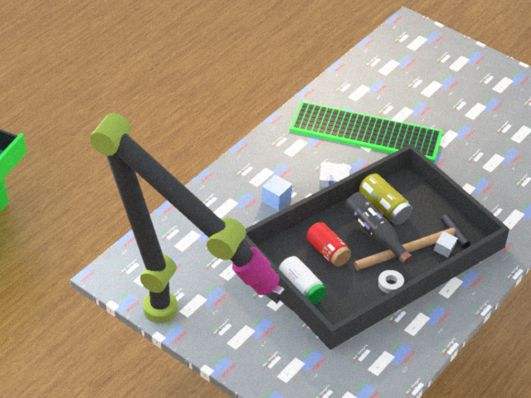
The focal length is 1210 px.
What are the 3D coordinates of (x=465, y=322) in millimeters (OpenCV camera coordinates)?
(508, 316, 3084)

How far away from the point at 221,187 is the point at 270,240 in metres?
0.239

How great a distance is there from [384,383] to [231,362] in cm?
37.9

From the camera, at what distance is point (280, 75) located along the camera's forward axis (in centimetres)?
487.7

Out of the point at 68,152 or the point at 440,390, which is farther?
the point at 68,152

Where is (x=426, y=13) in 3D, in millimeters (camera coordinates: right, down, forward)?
(686, -793, 5182)

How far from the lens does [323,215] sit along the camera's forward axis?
3333 millimetres

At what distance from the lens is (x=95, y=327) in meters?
3.965

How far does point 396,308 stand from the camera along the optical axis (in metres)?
3.097

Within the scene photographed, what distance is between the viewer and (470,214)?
3.312 meters

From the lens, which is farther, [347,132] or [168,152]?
[168,152]

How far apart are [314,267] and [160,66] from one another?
1.922 metres

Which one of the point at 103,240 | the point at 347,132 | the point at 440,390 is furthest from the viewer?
the point at 103,240

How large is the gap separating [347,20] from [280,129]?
168.5cm

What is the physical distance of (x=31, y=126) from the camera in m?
4.631

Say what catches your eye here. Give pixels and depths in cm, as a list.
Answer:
- keyboard [364, 130]: 355.5 cm

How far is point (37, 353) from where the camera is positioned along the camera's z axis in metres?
3.885

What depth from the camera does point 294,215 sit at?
10.726ft
